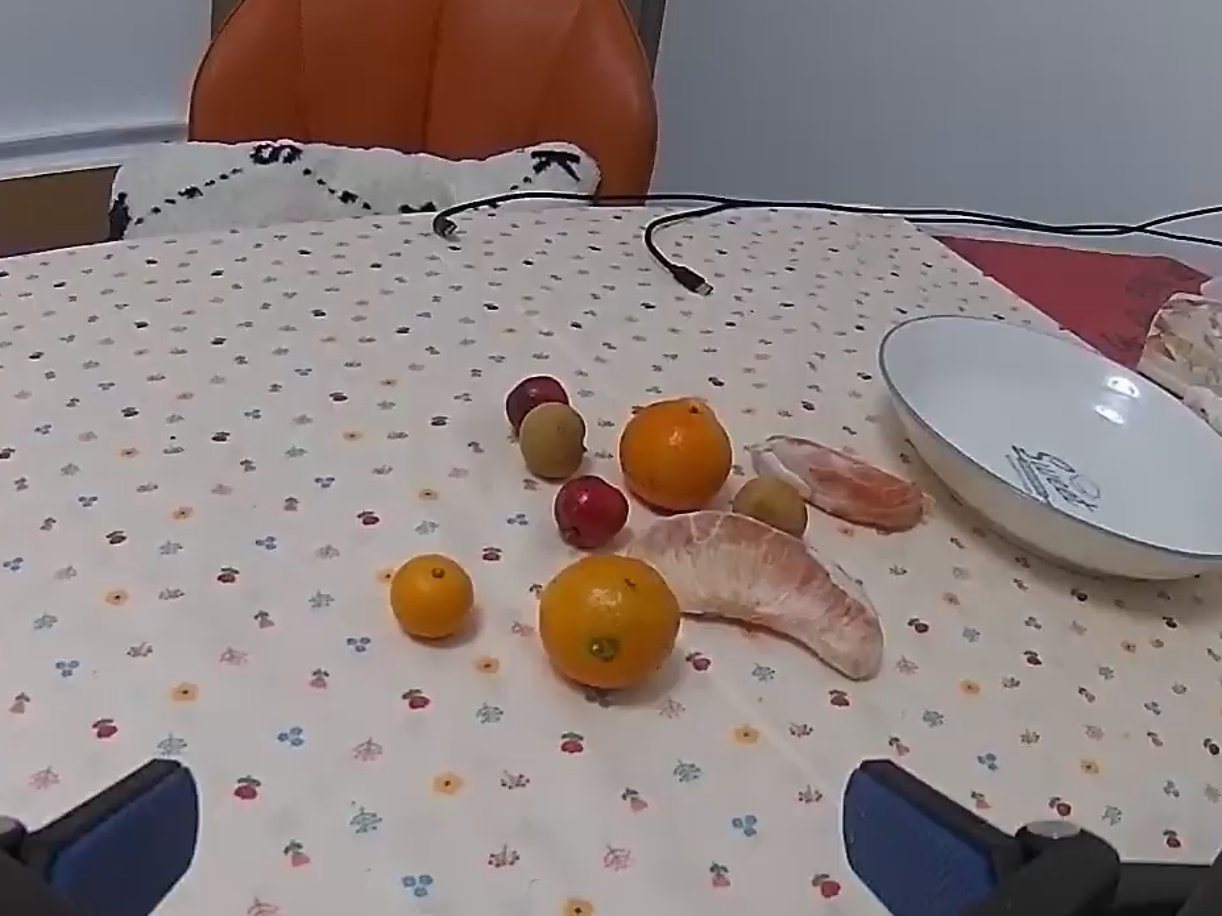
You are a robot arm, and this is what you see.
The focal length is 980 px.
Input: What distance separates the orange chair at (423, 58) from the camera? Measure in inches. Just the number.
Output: 37.7
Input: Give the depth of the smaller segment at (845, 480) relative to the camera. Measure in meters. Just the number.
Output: 0.368
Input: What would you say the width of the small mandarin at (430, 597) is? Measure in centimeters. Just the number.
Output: 2.5
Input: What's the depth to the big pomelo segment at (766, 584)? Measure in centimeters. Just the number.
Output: 31.5
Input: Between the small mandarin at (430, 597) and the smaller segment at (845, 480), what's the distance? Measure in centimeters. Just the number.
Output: 17.7
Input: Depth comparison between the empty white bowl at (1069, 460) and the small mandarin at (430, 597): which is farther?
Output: empty white bowl
